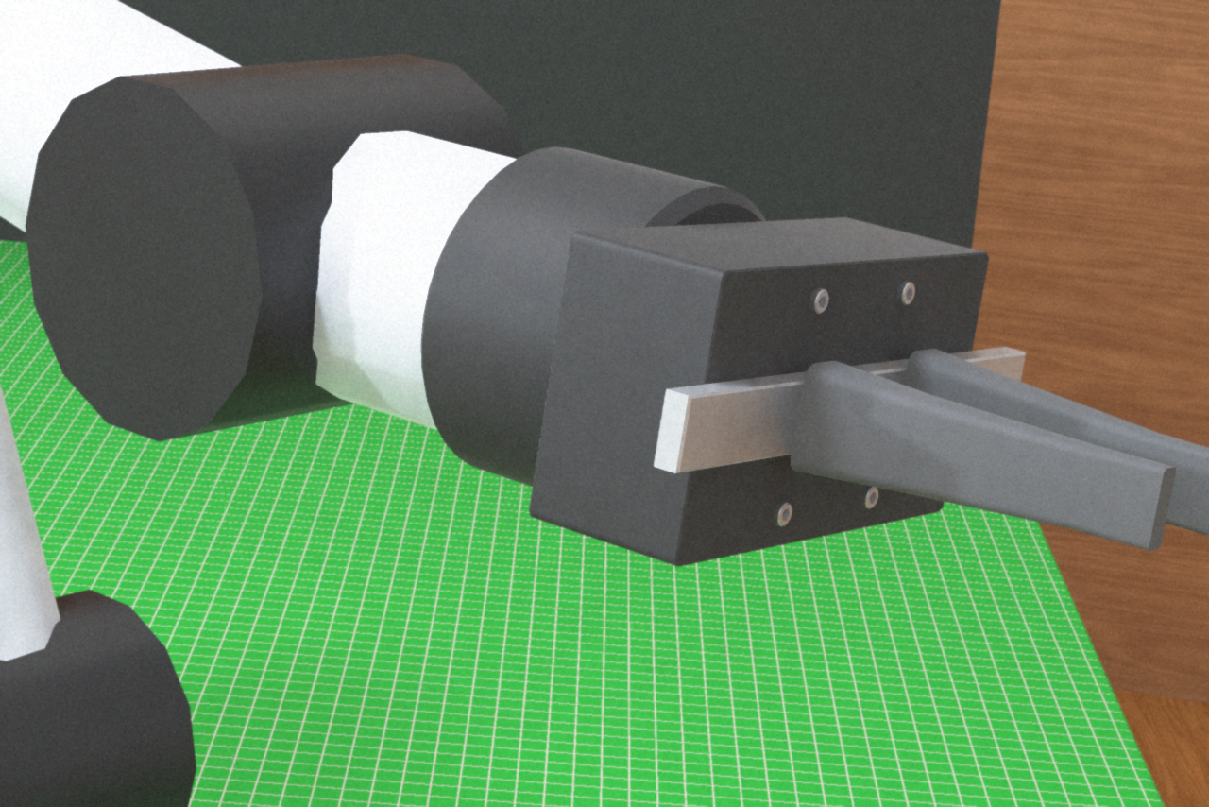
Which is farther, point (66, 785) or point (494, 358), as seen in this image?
point (66, 785)

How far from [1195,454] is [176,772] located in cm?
36.8

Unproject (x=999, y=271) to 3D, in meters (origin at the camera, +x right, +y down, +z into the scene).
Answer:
(0.437, -0.146, 3.308)

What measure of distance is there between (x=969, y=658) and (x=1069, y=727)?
0.286ft

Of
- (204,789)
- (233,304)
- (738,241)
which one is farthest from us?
(204,789)

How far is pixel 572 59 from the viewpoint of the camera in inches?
79.30

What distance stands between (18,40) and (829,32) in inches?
52.03

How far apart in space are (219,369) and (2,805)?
20.3 centimetres

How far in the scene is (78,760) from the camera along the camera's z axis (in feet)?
2.687

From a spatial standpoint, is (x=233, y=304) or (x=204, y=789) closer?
(x=233, y=304)

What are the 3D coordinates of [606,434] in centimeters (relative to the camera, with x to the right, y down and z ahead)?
(0.0, 0.6, 58.2)

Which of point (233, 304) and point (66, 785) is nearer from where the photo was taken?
point (233, 304)

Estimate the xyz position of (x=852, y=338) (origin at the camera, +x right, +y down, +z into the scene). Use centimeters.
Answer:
(5.0, -1.3, 60.8)

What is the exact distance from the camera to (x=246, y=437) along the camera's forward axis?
5.372 ft

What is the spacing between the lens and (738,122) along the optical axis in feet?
6.643

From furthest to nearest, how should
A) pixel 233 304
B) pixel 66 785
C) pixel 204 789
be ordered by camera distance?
1. pixel 204 789
2. pixel 66 785
3. pixel 233 304

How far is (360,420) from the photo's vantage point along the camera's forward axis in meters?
1.688

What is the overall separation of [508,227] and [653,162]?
1.417 m

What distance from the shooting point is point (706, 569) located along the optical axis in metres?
1.481

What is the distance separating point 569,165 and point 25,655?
0.271 m

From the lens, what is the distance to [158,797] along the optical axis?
843mm

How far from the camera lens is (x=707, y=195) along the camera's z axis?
0.623 meters

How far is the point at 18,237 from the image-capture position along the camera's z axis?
6.722 ft
